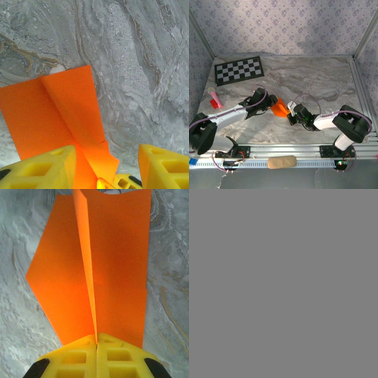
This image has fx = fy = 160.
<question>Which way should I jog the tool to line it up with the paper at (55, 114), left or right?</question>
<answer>left</answer>
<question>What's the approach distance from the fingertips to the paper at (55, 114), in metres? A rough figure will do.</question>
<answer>0.06 m</answer>
